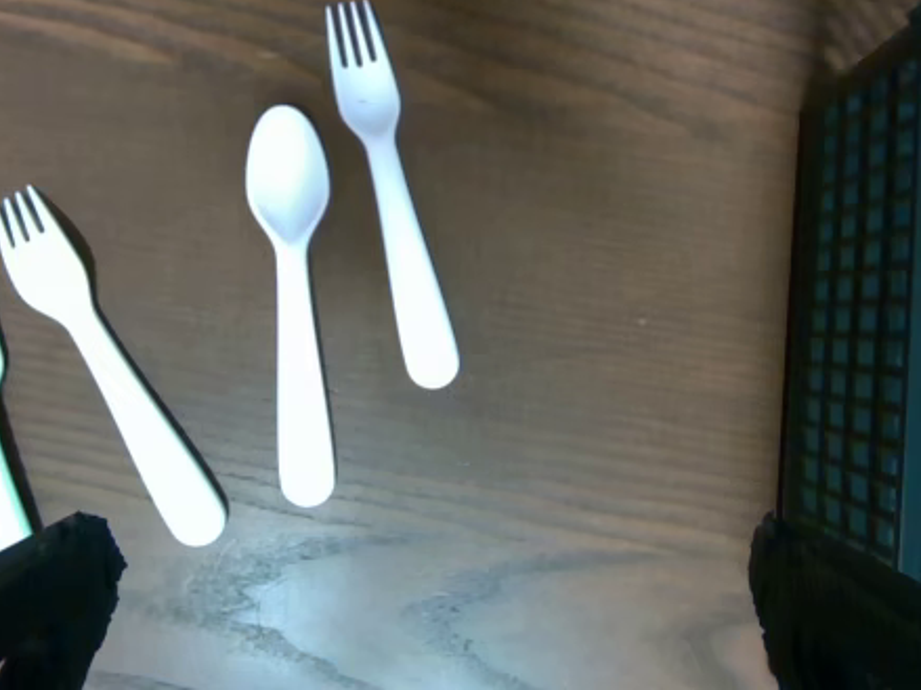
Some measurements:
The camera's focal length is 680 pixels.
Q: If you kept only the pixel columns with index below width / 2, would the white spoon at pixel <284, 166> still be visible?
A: Yes.
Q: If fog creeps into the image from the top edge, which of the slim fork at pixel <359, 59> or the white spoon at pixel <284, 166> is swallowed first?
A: The slim fork.
